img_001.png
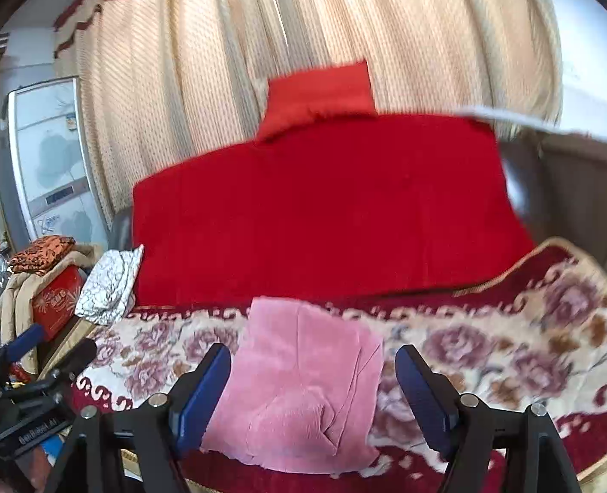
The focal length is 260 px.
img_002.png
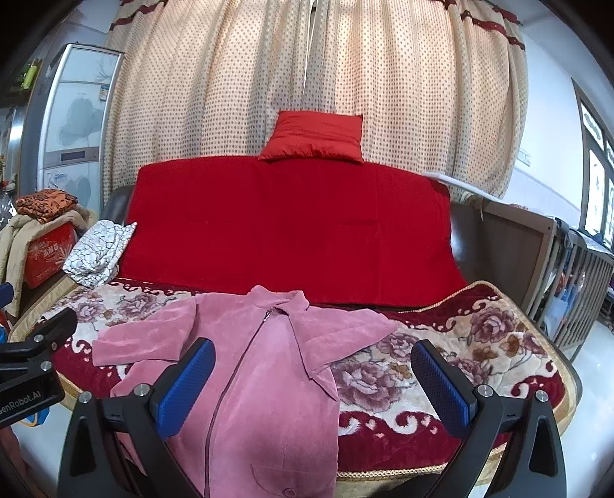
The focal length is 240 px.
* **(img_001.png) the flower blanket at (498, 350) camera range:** 35.5 cm
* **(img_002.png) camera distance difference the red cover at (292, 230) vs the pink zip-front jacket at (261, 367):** 38.4 cm
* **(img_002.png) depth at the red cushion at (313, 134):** 85.5 cm
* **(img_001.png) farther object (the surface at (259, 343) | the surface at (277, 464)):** The surface at (259, 343)
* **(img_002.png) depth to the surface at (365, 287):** 71.3 cm
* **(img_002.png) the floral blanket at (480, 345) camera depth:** 47.5 cm
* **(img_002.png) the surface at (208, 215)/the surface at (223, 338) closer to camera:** The surface at (223, 338)
